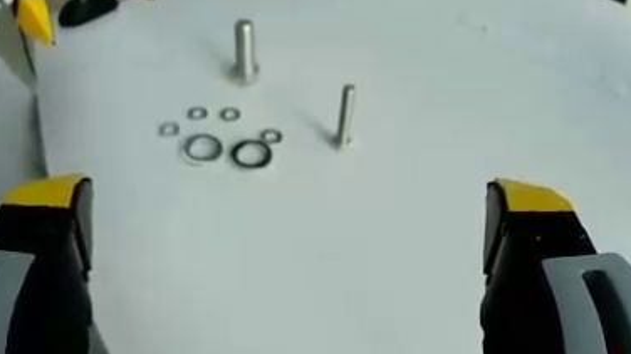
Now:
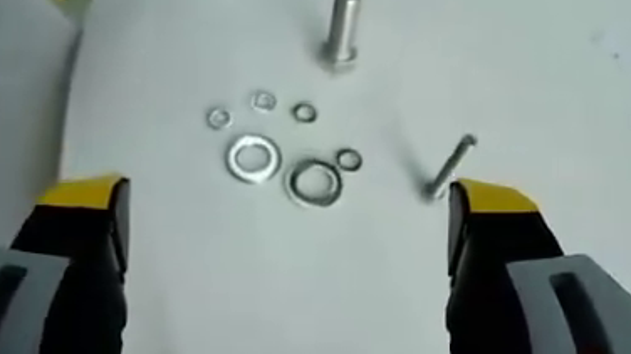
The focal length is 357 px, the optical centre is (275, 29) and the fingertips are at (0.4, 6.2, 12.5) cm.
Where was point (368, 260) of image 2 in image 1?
[304, 195]
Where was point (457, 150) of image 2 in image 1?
[343, 101]
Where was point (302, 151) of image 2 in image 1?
[236, 137]
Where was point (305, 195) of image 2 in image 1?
[245, 163]
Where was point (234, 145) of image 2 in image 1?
[184, 144]
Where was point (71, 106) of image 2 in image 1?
[46, 147]
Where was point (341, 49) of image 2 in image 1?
[247, 65]
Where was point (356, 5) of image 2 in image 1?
[251, 30]
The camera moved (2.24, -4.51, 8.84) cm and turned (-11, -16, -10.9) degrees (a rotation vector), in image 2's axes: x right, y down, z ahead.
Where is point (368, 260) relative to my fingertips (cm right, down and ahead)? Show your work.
Same point in image 1: (304, 195)
Lens distortion: too large to triangulate
Estimated depth ≈ 16.4 cm
Right of the camera ≈ 5.2 cm
Down from the camera ≈ 13.0 cm
Offset = (right, down, depth) − fingertips = (5.2, 13.0, 16.4) − (0.4, 6.2, 12.5) = (4.8, 6.8, 3.9) cm
Between the fingers? no
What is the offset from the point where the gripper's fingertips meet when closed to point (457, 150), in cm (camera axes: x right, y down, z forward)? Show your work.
Same point in image 1: (343, 101)
Lens distortion: too large to triangulate
Estimated depth ≈ 16.6 cm
Right of the camera ≈ 9.8 cm
Down from the camera ≈ 6.5 cm
Offset = (right, down, depth) − fingertips = (9.8, 6.5, 16.6) − (0.4, 6.2, 12.5) = (9.4, 0.3, 4.1) cm
Between the fingers? no
